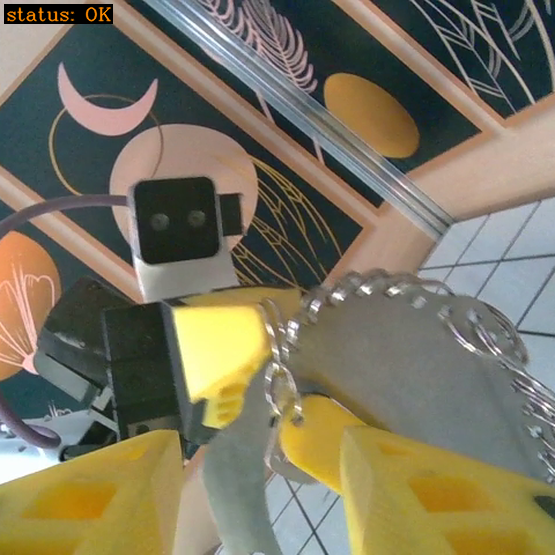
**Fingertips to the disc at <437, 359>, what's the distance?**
From the fingertips, the distance to the disc at <437, 359> comes to 7.5 centimetres.

